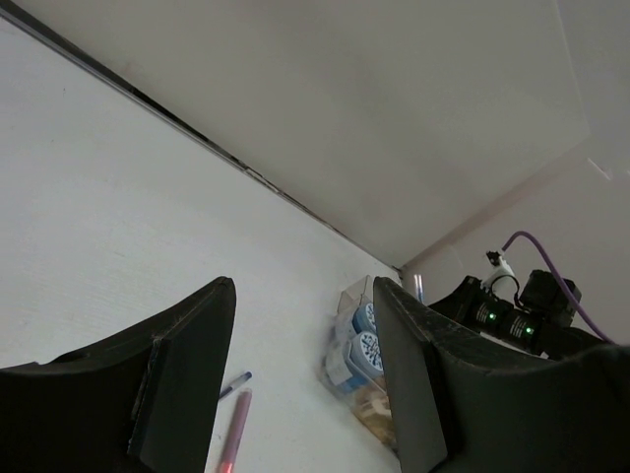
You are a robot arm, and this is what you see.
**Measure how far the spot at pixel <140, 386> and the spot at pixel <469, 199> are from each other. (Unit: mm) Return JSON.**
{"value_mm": 953}

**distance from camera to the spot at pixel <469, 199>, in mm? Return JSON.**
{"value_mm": 927}

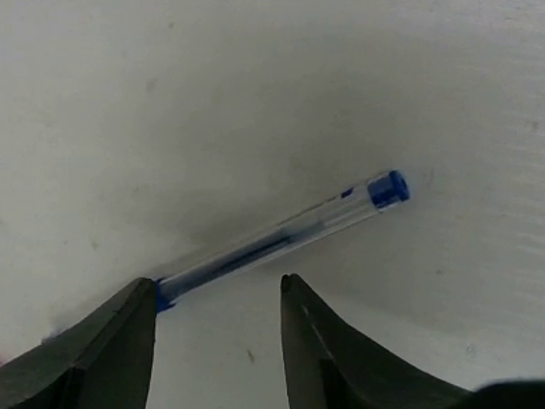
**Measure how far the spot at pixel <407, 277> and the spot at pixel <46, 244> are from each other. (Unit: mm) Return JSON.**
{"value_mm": 126}

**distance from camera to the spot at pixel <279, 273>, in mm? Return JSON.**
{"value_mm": 162}

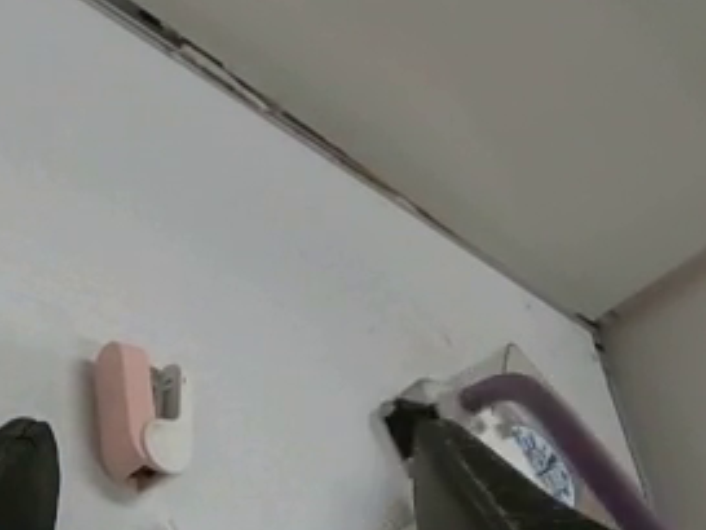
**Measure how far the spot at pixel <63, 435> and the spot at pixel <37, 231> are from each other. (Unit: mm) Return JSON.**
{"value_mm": 107}

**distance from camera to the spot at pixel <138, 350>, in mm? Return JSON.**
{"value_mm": 450}

